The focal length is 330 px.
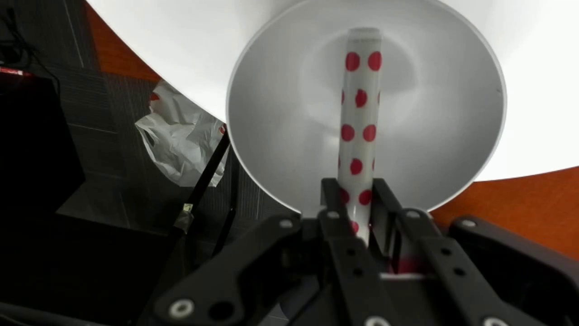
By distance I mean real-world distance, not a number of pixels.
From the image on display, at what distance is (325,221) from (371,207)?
0.158 ft

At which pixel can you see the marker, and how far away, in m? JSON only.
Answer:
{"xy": [358, 117], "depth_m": 0.151}

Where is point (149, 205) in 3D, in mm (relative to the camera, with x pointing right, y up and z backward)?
(-690, -199, -1607)

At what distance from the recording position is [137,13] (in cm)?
24.8

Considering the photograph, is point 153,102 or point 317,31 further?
point 153,102

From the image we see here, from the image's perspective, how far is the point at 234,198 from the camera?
1.449m

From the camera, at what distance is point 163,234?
5.716 feet

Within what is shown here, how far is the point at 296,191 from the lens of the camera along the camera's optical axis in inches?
10.13

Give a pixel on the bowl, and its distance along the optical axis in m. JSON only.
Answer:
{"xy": [271, 112], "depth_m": 0.251}

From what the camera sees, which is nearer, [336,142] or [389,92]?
[389,92]

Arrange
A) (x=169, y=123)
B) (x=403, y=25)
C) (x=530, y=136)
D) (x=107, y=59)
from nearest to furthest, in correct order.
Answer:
(x=403, y=25) → (x=530, y=136) → (x=169, y=123) → (x=107, y=59)

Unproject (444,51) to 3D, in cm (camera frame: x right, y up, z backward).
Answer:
(9.2, 6.8, -20.0)

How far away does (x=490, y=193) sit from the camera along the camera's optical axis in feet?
3.629

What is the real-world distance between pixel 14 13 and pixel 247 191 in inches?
39.38

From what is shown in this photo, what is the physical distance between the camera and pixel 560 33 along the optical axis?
0.221 metres

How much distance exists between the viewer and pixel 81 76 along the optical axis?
1202 millimetres

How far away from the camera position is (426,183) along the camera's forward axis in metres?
0.237

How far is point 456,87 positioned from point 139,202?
64.83 inches

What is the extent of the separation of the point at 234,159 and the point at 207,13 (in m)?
1.096
